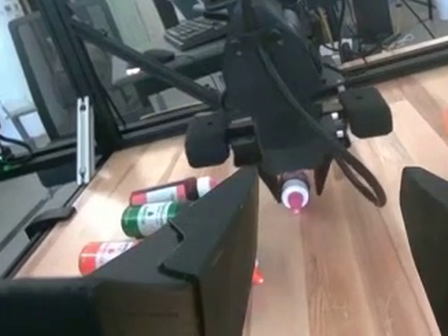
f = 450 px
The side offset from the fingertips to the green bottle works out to 0.16 m to the left.
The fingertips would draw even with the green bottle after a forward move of 0.29 m.
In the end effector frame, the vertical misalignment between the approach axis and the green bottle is 0.21 m down.
